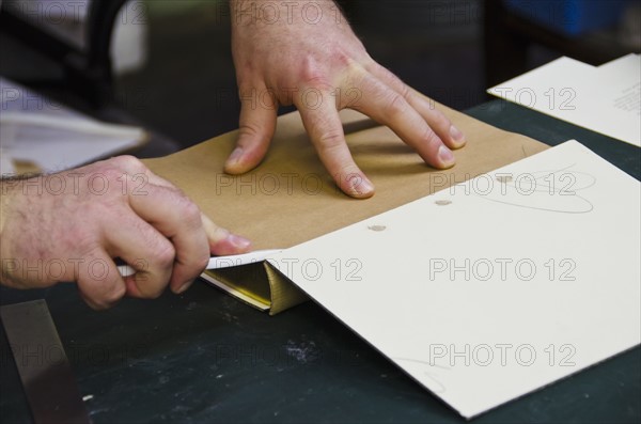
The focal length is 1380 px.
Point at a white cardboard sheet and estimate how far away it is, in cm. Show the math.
Pixel: (490, 279)
Opposite edges: (317, 301), (638, 250)
Size in pixels = sqrt((638 - 317)^2 + (301 - 250)^2) = 325 px
Physical size ≈ 22.7 cm
Depth = focal length * physical size / size in pixels = 1380 * 22.7 / 325 = 96.4 cm
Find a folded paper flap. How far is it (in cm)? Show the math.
Pixel: (312, 190)
Opposite edges: (155, 171), (543, 148)
Size in pixels = sqrt((543 - 155)^2 + (171 - 148)^2) = 389 px
Physical size ≈ 31.4 cm
Depth = focal length * physical size / size in pixels = 1380 * 31.4 / 389 = 111.4 cm
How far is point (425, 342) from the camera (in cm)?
91.2
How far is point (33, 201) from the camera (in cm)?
96.8
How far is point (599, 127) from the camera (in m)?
1.187
